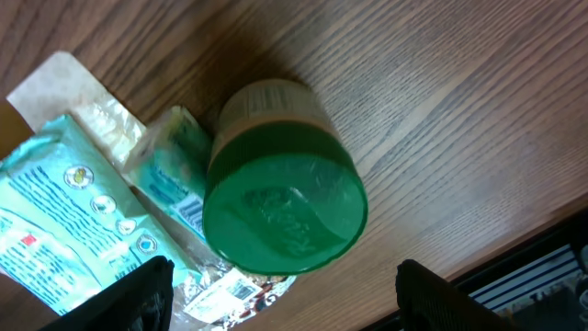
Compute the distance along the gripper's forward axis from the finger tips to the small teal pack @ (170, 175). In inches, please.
1.9 inches

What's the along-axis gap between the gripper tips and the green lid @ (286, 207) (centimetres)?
2.5 centimetres

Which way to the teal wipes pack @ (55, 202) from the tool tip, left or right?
left

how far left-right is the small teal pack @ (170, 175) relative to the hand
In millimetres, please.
left: 55 millimetres

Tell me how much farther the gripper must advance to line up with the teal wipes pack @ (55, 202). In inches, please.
2.3 inches

